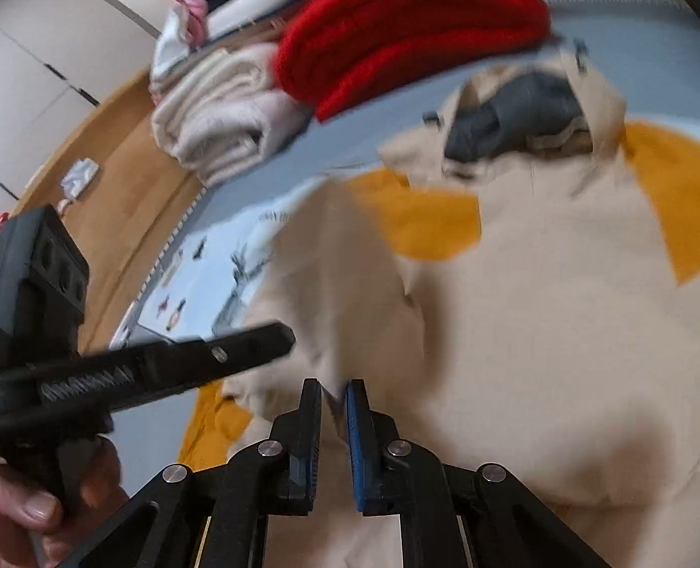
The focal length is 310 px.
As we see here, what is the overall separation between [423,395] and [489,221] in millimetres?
131

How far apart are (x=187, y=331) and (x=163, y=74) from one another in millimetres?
760

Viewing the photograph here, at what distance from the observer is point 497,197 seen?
0.721 feet

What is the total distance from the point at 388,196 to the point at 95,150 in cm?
108.7

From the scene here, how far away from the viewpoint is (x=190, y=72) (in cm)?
63.0

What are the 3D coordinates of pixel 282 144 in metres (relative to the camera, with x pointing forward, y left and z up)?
(0.709, 0.162, 0.350)

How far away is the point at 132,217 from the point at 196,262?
50.1cm

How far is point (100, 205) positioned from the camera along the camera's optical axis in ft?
2.512

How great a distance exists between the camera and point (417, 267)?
22.5 cm

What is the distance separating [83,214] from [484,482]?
115.3 cm

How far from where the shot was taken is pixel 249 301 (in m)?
0.381

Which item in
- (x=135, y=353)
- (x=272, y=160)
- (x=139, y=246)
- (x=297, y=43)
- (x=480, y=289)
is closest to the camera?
(x=135, y=353)

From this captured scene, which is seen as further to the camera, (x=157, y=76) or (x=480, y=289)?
(x=157, y=76)

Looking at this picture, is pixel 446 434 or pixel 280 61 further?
pixel 280 61

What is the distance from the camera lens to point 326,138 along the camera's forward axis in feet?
1.875

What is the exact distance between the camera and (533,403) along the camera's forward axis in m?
0.130

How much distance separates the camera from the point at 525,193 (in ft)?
0.684

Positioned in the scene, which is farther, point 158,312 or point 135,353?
point 158,312

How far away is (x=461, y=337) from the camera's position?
17.6 centimetres

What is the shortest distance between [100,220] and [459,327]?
109.4 centimetres

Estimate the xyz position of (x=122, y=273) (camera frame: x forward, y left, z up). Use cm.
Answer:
(83.9, 75.8, 4.8)

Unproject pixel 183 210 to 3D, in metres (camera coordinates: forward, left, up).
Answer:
(0.999, 0.602, 0.277)

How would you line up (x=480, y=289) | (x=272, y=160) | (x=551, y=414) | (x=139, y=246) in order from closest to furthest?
(x=551, y=414) → (x=480, y=289) → (x=272, y=160) → (x=139, y=246)
